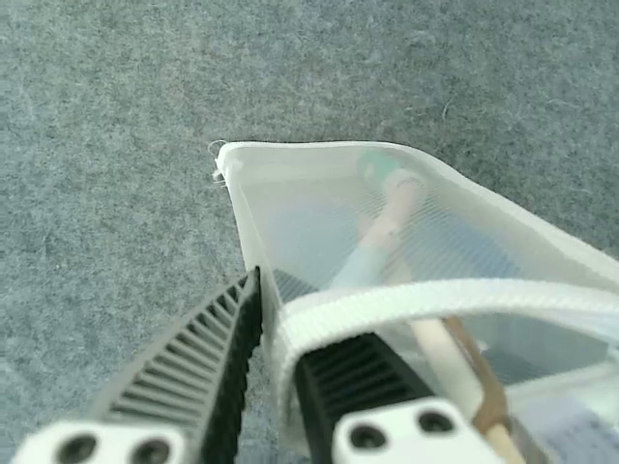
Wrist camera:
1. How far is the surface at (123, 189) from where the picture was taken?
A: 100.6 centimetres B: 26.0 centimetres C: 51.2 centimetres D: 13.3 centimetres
B
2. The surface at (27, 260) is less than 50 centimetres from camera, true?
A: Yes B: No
A
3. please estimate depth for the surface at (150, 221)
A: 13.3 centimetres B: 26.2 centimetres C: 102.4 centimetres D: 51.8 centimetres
B
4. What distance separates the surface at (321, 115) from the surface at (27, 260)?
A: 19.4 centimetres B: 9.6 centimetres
A
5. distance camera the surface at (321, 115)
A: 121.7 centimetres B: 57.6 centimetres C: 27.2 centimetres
C
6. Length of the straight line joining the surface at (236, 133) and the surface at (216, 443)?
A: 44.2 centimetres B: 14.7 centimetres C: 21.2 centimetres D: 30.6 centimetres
C
